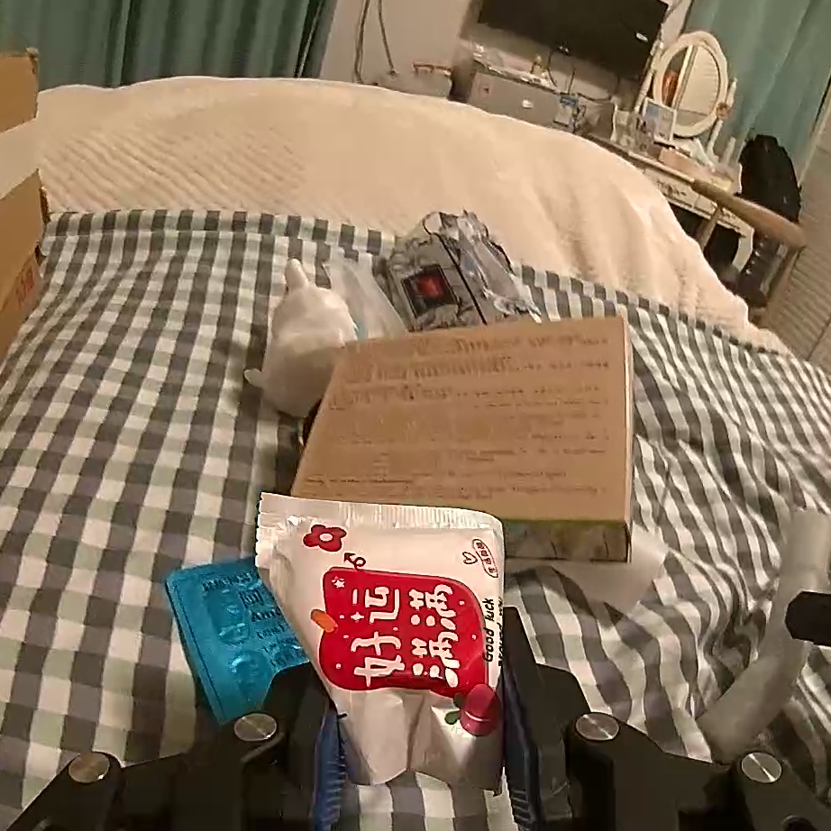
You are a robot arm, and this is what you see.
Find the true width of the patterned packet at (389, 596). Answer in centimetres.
3.5 centimetres

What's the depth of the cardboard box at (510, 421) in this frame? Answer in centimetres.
15.4 centimetres

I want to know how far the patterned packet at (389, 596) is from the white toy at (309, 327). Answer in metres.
0.154 metres

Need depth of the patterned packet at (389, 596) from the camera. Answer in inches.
3.8 inches

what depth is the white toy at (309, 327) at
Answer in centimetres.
22.0 centimetres

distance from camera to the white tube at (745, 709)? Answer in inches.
6.2 inches

